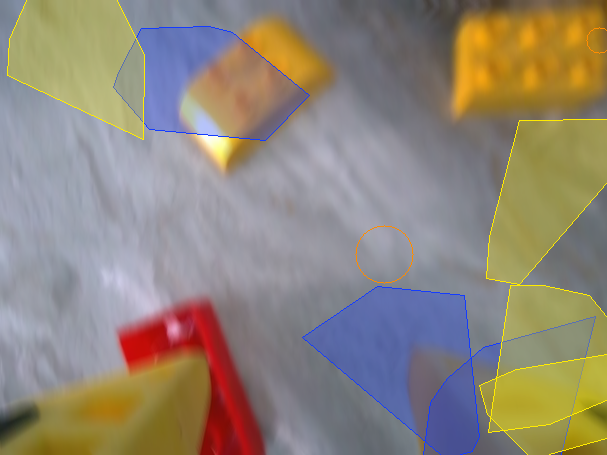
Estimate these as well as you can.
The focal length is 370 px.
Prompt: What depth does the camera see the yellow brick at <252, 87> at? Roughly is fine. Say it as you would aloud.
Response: fourteen centimetres

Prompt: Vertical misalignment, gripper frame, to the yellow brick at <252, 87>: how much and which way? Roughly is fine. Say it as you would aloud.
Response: up six centimetres

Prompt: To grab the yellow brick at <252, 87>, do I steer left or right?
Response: left

